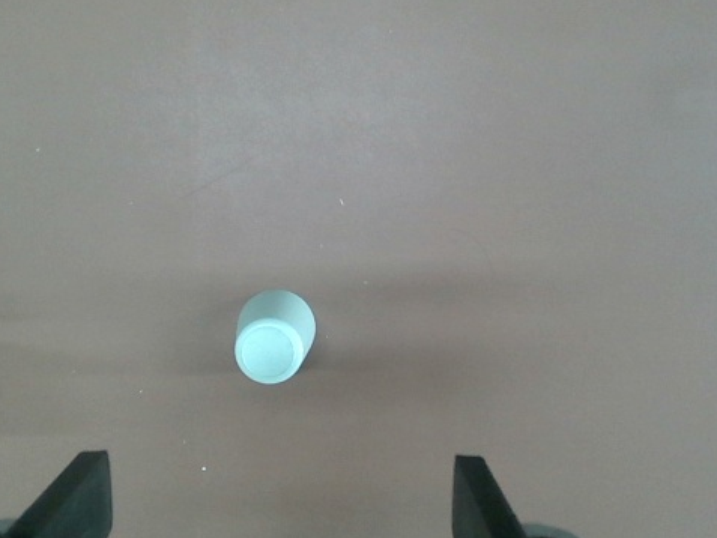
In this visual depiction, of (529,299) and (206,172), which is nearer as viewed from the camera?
(206,172)

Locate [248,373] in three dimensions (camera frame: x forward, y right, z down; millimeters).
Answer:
(481, -92, 87)

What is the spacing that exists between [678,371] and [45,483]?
0.64 m

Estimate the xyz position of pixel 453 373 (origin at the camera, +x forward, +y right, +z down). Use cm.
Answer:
(57.6, 9.2, 10.2)

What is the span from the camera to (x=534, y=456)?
593 millimetres

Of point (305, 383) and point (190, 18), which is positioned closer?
point (190, 18)

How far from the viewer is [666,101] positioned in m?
0.55

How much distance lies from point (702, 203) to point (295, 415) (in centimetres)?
44.0

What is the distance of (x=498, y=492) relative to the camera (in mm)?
129

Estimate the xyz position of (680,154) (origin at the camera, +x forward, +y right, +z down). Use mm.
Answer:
(558, 301, -108)

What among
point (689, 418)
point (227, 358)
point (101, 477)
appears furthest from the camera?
point (689, 418)

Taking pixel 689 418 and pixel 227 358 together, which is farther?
pixel 689 418

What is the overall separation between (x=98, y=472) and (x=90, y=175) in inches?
17.77

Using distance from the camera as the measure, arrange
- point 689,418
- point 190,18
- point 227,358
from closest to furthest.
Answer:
point 190,18 → point 227,358 → point 689,418

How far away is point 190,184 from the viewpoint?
0.53 m

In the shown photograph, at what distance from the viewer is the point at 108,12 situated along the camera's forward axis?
19.96 inches

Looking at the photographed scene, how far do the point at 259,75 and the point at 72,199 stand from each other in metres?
0.21

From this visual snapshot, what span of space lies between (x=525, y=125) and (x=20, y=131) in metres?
0.47

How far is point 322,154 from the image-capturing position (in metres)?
0.54

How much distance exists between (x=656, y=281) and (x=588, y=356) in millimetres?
97

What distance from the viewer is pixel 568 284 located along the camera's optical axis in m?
0.57

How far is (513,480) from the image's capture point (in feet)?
1.96

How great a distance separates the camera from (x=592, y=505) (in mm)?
605
